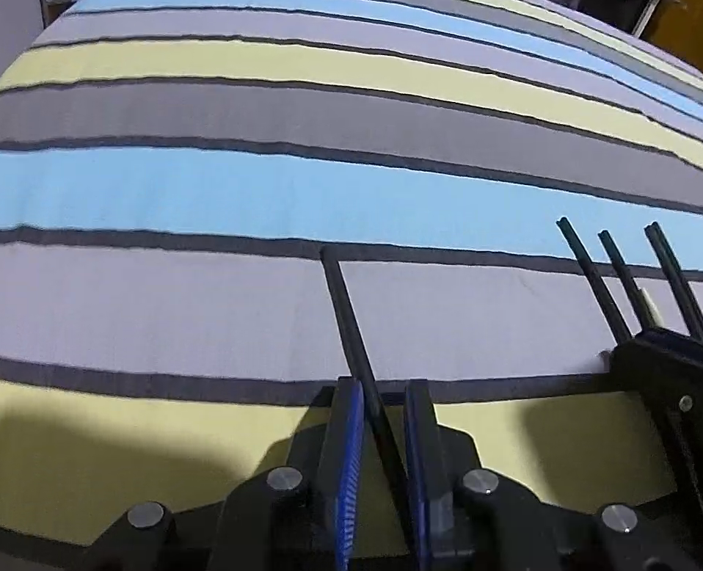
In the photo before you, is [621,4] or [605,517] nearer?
[605,517]

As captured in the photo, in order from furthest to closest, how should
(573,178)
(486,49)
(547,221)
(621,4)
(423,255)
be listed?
(621,4), (486,49), (573,178), (547,221), (423,255)

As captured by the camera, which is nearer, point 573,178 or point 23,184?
point 23,184

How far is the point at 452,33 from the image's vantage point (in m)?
0.29

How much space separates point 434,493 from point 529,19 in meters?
0.43

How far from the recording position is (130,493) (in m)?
0.10

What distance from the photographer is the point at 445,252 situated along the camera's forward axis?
16.5cm

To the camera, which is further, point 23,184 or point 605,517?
point 23,184

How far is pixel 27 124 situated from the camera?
16.8 centimetres

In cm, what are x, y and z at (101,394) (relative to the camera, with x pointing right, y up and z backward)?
(-7.3, -3.2, -11.5)

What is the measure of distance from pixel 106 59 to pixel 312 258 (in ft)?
0.59

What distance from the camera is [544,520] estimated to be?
0.223ft

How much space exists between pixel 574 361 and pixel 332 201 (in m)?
0.11

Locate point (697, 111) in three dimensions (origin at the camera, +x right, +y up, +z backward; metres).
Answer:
(0.359, 0.182, -0.343)

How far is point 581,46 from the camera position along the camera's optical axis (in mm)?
346

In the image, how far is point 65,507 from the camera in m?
0.10

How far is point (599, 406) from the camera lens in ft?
0.46

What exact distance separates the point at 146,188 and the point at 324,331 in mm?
89

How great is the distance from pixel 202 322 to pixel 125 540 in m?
0.08

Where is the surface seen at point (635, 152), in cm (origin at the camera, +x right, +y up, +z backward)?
(18.4, 8.7, -24.3)

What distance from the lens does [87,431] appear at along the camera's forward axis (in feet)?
0.35

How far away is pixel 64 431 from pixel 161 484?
0.03 m

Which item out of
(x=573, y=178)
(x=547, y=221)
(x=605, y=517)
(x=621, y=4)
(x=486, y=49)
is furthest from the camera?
(x=621, y=4)
